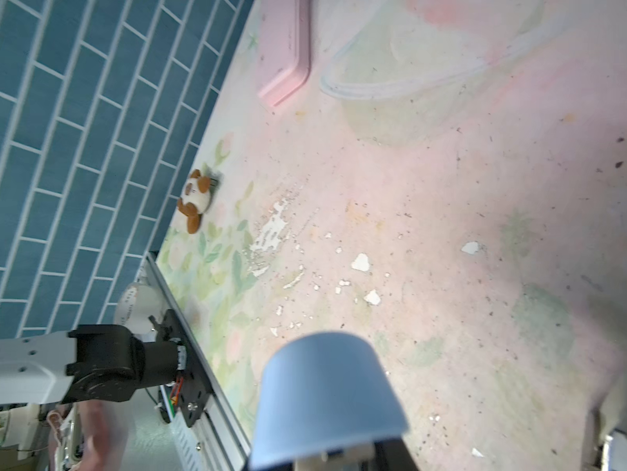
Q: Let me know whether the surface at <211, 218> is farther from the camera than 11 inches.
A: Yes.
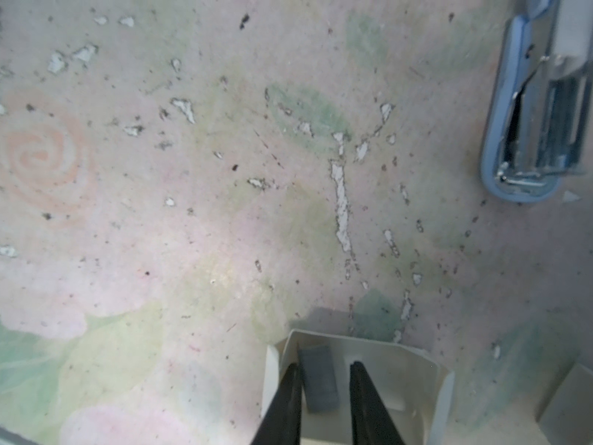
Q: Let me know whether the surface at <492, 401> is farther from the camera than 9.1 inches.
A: No.
